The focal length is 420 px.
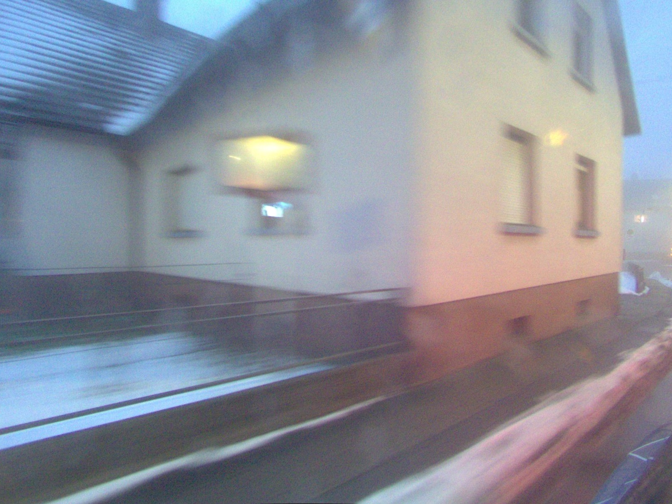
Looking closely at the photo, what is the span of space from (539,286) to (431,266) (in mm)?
2866

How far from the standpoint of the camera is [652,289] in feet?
58.8

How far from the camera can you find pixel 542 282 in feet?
21.4

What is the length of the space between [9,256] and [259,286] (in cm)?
639

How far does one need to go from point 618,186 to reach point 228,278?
8461mm

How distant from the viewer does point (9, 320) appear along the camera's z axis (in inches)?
339

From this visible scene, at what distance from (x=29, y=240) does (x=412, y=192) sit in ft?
28.8

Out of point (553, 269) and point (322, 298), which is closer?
point (322, 298)

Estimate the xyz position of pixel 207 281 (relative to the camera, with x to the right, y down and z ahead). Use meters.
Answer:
(-2.49, 0.54, 7.89)

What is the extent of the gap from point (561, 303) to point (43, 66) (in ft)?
25.1

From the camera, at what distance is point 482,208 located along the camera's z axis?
530 cm

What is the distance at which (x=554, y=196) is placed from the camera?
7.22m

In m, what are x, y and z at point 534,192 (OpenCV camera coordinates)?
(3.01, -0.87, 6.60)

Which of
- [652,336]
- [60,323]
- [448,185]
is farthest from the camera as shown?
[60,323]

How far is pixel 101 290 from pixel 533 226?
8.09 m

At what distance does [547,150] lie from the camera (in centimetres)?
667

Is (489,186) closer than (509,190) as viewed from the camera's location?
Yes

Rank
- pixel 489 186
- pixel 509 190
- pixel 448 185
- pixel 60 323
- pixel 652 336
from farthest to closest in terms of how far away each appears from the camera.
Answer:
pixel 60 323
pixel 652 336
pixel 509 190
pixel 489 186
pixel 448 185

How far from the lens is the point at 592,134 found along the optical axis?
8.14 meters

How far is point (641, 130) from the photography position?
392 inches

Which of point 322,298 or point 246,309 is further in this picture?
point 246,309

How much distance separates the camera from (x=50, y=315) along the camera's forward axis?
9.07 m

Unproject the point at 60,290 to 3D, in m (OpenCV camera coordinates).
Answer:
(-6.41, 0.86, 9.28)
